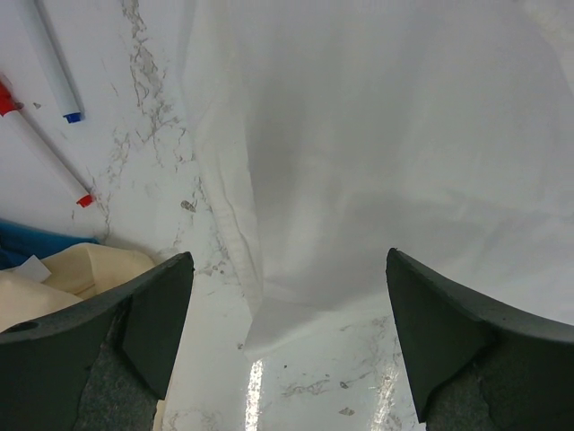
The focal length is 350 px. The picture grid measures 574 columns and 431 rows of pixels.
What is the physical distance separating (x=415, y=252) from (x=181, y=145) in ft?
0.509

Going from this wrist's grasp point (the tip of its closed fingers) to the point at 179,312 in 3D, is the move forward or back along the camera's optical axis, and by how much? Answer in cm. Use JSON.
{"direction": "back", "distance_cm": 1.8}

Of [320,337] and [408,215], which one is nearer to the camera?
[408,215]

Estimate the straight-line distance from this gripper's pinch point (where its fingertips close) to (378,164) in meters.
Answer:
0.085

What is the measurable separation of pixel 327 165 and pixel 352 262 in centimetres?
6.0

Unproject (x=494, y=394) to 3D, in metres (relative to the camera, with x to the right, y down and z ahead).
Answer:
(0.041, 0.036, 0.070)

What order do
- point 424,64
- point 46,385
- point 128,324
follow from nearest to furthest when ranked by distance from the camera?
point 46,385 < point 128,324 < point 424,64

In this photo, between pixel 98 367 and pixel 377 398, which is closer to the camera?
pixel 98 367

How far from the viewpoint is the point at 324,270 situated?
0.213 m

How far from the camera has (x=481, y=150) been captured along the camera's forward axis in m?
0.186

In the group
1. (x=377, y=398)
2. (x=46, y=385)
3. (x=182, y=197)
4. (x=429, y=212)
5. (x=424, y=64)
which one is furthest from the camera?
(x=377, y=398)

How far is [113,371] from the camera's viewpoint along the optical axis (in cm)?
8.3

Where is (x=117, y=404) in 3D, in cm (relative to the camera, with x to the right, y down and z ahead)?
(-4.3, 4.6, 8.5)

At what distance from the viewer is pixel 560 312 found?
20.9cm

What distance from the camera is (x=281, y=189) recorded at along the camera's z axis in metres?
0.212

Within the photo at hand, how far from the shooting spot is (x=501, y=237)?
19.7 centimetres

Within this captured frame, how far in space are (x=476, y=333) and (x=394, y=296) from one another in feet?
0.203

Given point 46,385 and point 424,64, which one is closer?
point 46,385

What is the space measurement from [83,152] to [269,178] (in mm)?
124

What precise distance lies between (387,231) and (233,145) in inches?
4.11

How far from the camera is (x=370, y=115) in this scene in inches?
7.51

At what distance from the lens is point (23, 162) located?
9.26 inches

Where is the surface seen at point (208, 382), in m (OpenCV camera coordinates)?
(-0.066, 0.130, 0.274)

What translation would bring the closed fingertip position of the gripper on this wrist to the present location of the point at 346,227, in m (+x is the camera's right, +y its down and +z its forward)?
(0.034, -0.012, 0.062)

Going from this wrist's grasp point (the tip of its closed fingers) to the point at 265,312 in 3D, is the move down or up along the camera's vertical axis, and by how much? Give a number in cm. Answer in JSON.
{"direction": "down", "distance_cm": 3.4}

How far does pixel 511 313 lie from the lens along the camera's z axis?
0.083m
